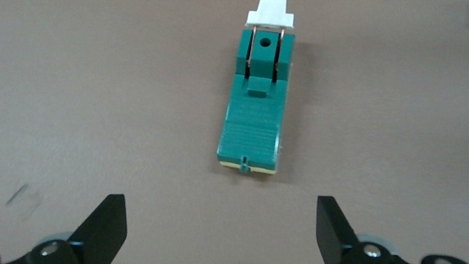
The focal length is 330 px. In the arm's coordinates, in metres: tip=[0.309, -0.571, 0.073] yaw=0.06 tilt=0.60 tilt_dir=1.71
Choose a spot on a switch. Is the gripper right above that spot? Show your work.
Switch: pixel (255, 103)
Where the gripper would land: (235, 232)
Offset right in the image: about 0.019 m
Offset up in the image: about 0.089 m
Image right, in the arm's axes = (cos(yaw), sin(yaw)) = (cos(0.06), sin(0.06)) = (0.998, 0.060)
Image up, in the arm's axes = (-sin(yaw), cos(yaw)) = (-0.060, 0.998)
Move = offset right * image right + offset up * image up = 0.019 * (0.998, 0.060) + 0.089 * (-0.060, 0.998) = (0.014, 0.090) m
Target = tip + move = (0.309, -0.571) + (0.014, 0.090) = (0.323, -0.481) m
Length of the move = sqrt(0.014^2 + 0.090^2) = 0.091 m
Lined up (within 0.02 m)? 0.091 >= 0.02, so no
